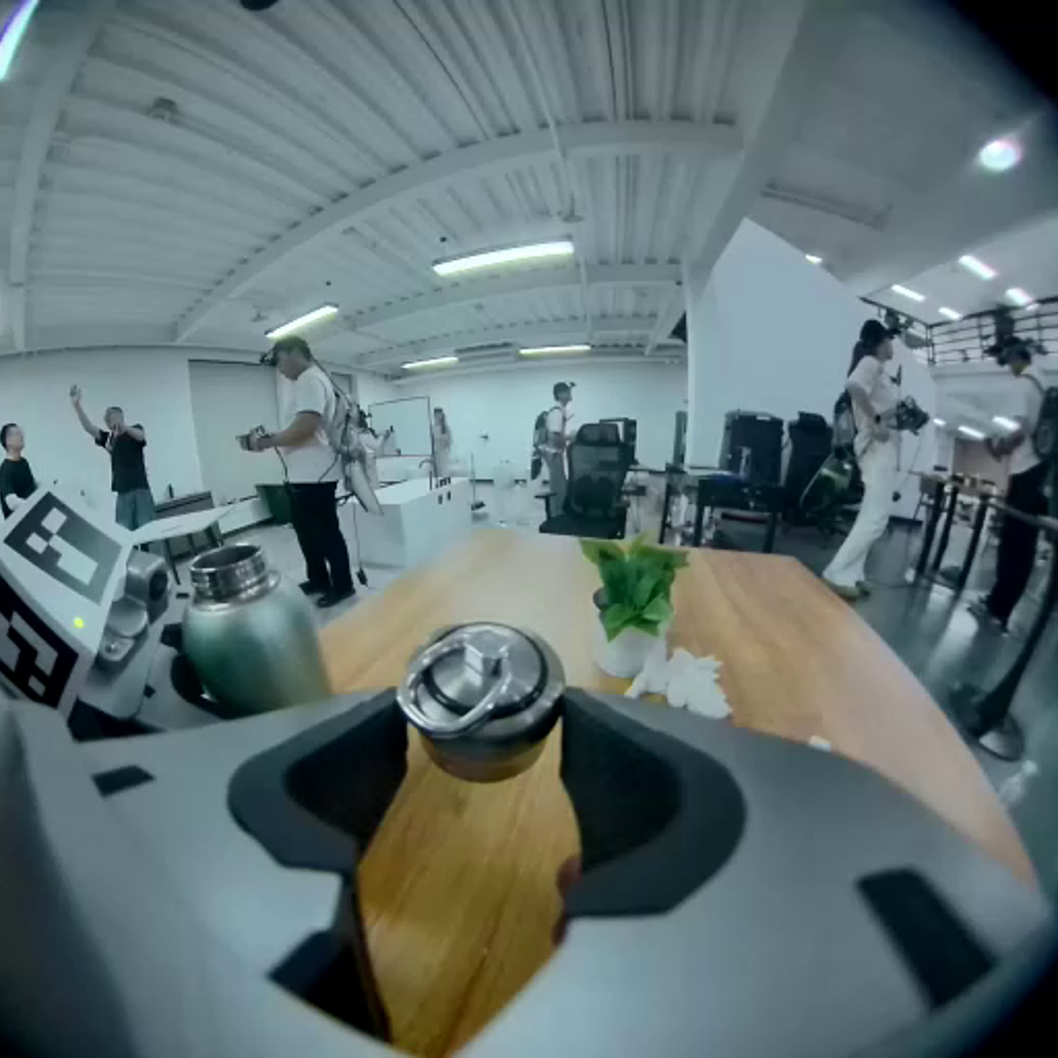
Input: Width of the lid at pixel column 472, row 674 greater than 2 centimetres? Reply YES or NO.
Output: YES
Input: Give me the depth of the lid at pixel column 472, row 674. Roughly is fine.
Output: Around 10 centimetres.
